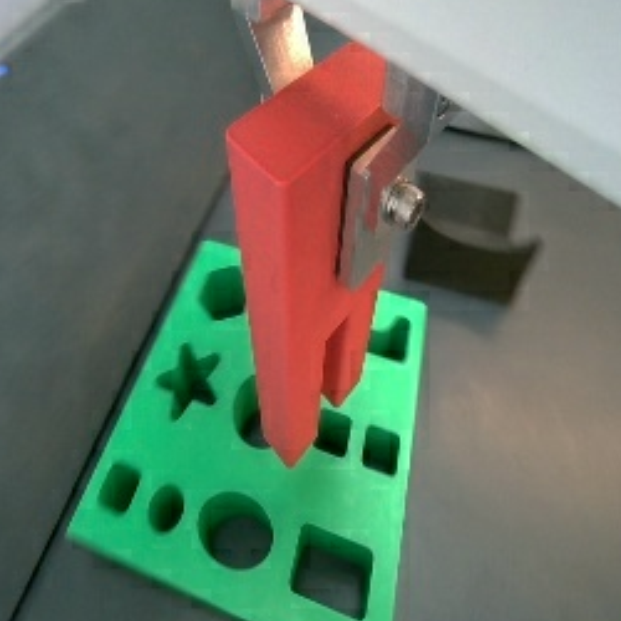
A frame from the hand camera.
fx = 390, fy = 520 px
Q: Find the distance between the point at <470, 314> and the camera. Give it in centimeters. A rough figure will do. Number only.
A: 42
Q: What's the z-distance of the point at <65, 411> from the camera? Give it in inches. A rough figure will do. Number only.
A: 13
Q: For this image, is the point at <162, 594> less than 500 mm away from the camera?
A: yes
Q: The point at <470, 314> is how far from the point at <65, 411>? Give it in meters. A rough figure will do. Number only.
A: 0.40
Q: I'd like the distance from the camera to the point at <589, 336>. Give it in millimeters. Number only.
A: 407
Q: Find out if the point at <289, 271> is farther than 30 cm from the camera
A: no
